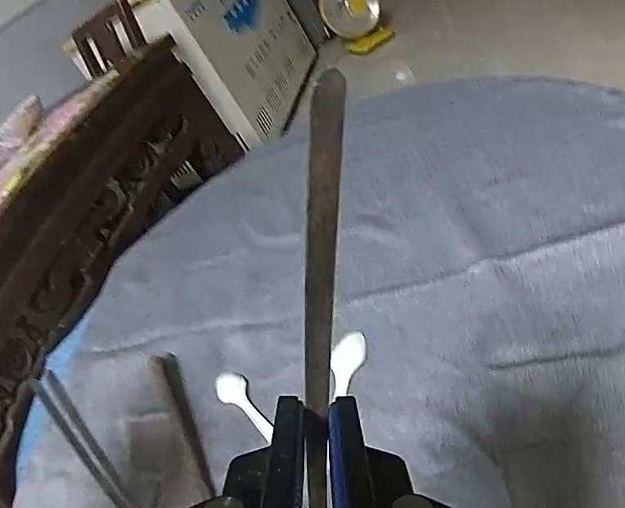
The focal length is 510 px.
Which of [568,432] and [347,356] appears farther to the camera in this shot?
[347,356]

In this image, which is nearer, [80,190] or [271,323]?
[271,323]

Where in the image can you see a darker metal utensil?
[322, 234]

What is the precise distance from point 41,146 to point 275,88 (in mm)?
1537

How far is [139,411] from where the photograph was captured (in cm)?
49.1

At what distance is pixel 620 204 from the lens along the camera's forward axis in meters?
0.391

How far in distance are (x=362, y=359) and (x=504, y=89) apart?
1.356 feet

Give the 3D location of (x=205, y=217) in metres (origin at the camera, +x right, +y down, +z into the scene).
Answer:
(-0.153, -0.053, 0.709)

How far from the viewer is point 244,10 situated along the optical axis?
202.5 centimetres

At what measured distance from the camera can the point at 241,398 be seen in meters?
0.439

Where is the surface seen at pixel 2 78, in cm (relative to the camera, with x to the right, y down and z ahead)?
(-116.7, -68.1, 156.5)

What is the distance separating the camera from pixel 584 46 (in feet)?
5.567

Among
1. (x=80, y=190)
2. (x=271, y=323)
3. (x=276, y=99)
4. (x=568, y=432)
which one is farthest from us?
(x=276, y=99)

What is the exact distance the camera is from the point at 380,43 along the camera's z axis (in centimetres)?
251.0

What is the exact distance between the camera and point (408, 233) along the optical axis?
49.4 cm

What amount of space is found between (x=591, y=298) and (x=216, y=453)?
339mm

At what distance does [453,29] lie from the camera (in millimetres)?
2281

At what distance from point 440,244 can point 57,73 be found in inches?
76.44
